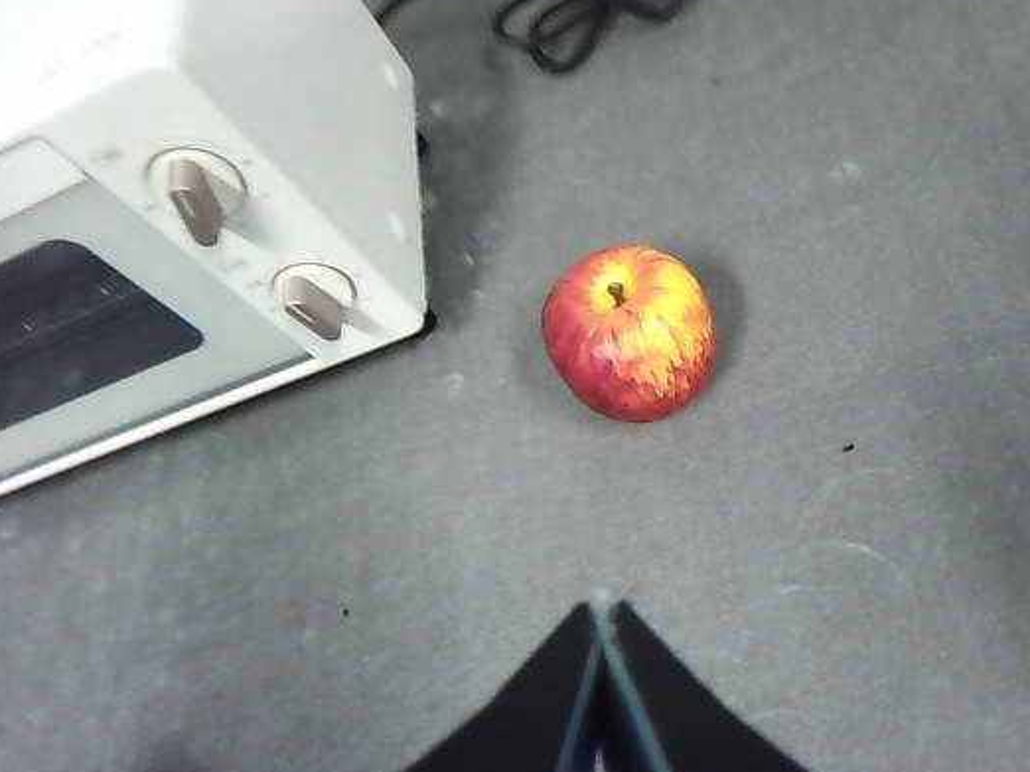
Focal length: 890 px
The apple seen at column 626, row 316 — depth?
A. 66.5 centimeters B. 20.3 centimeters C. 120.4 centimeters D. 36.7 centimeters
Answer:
D.
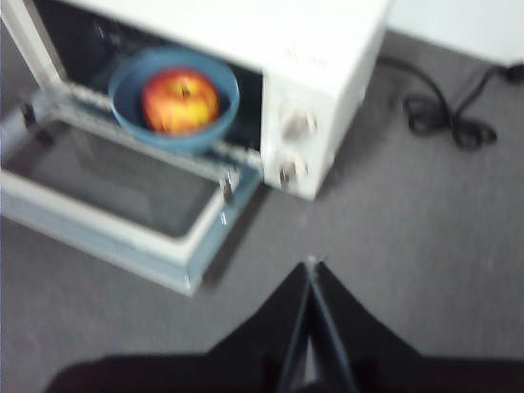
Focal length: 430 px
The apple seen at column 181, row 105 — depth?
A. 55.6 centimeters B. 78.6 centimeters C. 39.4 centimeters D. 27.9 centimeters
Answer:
C.
